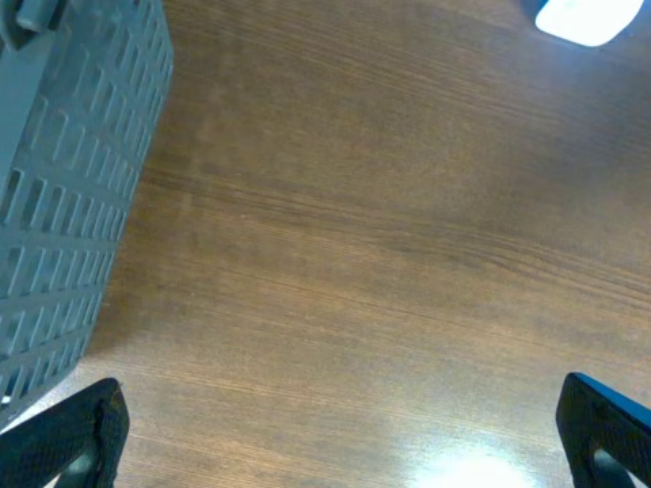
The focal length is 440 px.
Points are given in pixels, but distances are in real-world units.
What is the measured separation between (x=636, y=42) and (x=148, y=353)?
0.651m

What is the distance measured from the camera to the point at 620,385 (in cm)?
47.3

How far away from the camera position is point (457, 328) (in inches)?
18.21

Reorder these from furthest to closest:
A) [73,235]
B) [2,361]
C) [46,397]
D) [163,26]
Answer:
[46,397] > [163,26] > [73,235] > [2,361]

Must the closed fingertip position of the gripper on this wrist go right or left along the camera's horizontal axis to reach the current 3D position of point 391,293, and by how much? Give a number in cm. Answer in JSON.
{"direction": "right", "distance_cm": 6.6}

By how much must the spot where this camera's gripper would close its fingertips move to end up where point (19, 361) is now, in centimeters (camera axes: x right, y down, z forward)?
(-19.5, 4.0, 18.8)

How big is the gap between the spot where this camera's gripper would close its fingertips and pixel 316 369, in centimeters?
36.5

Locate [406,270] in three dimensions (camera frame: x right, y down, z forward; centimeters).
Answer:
(8.6, 2.8, 46.2)

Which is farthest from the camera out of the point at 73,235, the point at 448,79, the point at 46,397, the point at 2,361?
the point at 448,79

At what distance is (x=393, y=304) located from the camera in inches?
18.07

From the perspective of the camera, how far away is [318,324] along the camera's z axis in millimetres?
451

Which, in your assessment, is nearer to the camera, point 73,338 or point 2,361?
point 2,361

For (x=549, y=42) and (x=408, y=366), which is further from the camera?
(x=549, y=42)

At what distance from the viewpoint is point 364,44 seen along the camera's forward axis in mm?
477

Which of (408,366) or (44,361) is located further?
(408,366)

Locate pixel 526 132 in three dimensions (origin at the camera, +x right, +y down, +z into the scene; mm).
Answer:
(228, -127, 486)

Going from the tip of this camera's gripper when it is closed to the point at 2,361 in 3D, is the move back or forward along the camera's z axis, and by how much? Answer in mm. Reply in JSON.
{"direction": "forward", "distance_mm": 165}

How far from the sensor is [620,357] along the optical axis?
47.6 cm

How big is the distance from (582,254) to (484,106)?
20.0cm

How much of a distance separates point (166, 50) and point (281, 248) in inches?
8.27

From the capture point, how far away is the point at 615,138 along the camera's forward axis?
495mm

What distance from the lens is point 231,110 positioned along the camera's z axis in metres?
0.459

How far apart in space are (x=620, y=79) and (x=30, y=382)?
654 millimetres

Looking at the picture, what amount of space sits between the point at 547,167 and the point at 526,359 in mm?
216

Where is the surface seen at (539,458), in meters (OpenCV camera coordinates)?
(0.231, 0.232, 0.460)

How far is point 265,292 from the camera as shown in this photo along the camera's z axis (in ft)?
1.473

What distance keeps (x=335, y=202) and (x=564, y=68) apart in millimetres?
314
